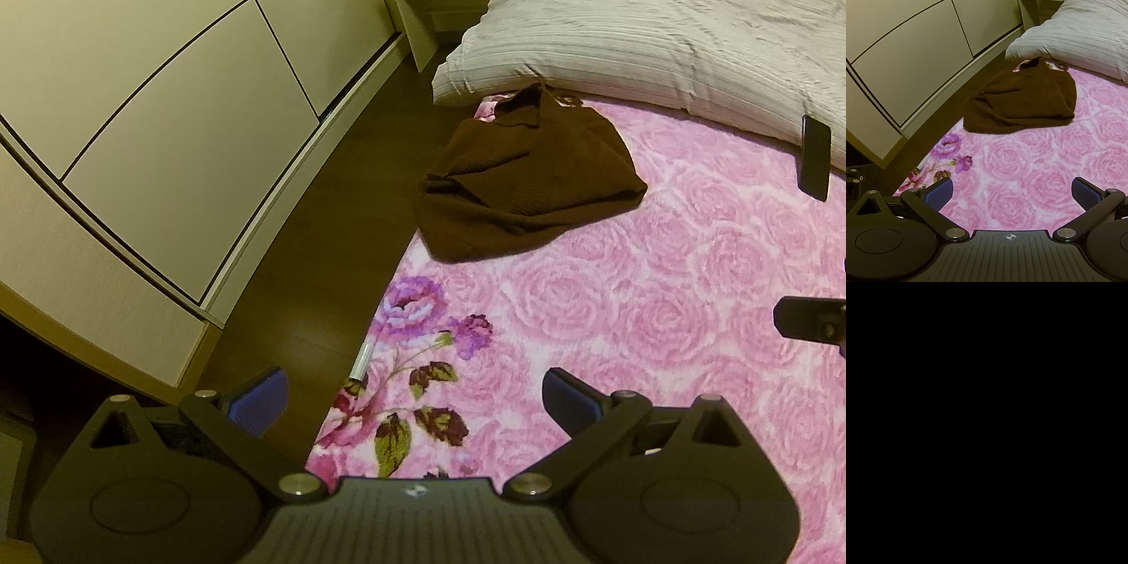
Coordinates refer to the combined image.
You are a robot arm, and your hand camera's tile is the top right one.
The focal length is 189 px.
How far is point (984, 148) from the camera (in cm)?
51.3
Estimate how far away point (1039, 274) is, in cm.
3.9
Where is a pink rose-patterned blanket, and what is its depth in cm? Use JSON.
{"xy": [1099, 160], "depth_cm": 43.7}
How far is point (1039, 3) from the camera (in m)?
1.469
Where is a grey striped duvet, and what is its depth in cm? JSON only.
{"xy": [1124, 42], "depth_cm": 49.6}
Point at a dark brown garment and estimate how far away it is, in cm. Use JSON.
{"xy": [1024, 99], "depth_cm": 53.5}
